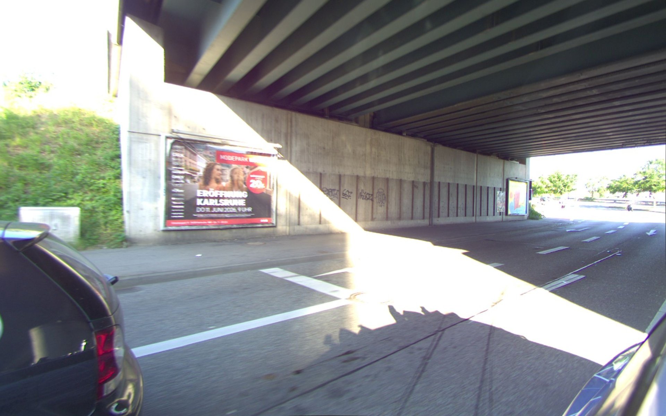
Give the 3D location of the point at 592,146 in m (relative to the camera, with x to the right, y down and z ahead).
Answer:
(17.54, -3.71, 22.86)

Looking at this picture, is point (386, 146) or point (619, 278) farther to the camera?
point (386, 146)

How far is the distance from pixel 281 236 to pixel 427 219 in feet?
32.7

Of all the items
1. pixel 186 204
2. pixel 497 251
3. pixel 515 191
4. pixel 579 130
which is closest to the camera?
pixel 186 204

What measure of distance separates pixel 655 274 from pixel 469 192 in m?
14.9

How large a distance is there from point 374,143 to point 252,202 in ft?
22.6

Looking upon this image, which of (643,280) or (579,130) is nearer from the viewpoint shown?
(643,280)

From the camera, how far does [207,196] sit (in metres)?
10.8

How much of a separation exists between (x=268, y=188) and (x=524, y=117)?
11919mm

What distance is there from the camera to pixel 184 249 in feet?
29.7

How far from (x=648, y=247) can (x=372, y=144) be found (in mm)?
10842

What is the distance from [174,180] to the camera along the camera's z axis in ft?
33.3

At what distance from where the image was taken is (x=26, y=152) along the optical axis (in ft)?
36.8

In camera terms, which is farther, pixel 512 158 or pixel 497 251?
pixel 512 158

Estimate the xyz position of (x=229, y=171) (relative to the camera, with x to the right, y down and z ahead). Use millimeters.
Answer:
(-3254, -1022, 11308)

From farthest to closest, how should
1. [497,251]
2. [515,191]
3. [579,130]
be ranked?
[515,191], [579,130], [497,251]

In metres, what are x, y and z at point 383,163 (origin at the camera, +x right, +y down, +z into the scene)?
(2.66, -1.88, 16.53)

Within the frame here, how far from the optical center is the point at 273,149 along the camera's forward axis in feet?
40.5

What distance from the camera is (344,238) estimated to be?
12.4m

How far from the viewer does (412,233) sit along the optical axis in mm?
14479

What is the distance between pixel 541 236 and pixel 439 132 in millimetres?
7223

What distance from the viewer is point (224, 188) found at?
36.7 ft

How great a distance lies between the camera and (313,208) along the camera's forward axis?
45.1 feet
